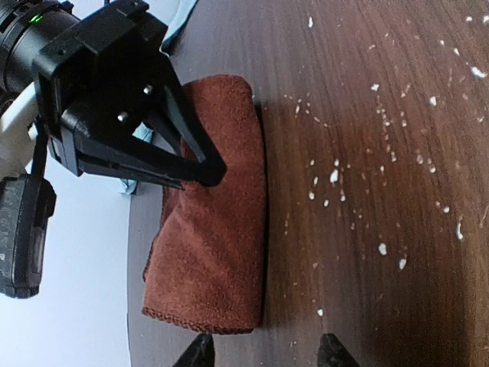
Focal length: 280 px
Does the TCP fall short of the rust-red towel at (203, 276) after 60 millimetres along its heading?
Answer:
no
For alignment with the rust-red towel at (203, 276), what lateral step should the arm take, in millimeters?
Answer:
31 millimetres to the left
